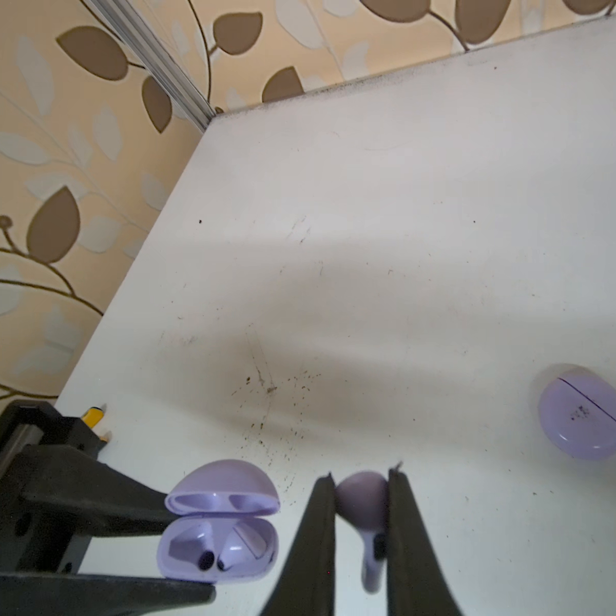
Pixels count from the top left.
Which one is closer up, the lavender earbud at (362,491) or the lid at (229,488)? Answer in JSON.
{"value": "lavender earbud"}
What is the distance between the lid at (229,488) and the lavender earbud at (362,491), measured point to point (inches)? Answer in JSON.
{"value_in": 3.4}
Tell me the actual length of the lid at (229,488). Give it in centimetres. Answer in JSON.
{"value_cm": 4.3}
